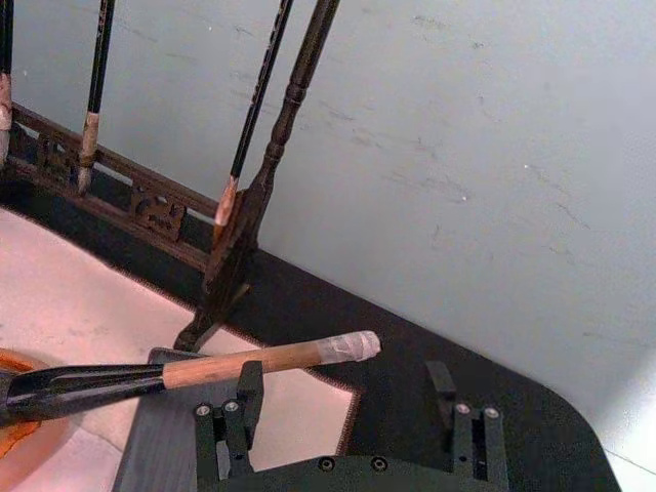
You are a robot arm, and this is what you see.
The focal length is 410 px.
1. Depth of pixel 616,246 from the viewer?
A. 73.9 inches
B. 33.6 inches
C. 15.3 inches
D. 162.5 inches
C
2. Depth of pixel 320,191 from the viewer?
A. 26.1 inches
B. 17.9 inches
B
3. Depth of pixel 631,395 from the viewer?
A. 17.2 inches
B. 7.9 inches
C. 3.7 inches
A
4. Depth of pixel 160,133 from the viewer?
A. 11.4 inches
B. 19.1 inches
B
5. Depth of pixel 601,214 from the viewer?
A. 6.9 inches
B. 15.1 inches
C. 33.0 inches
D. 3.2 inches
B
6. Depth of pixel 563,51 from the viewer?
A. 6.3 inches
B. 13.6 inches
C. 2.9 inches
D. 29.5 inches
B
